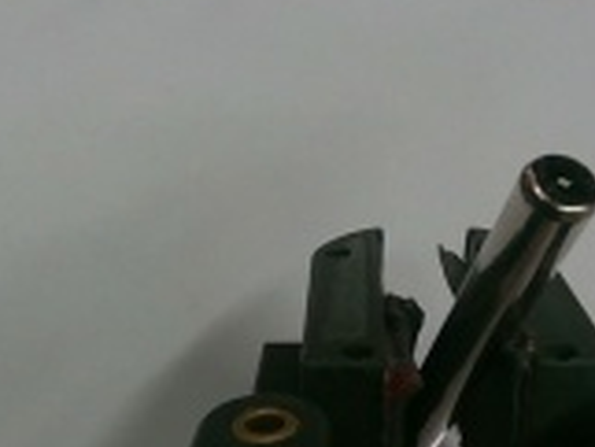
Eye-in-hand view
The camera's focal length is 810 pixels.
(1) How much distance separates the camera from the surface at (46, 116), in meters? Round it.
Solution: about 0.15 meters
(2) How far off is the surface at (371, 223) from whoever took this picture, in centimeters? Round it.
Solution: about 14 centimeters
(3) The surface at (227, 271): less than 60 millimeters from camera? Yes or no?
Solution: no
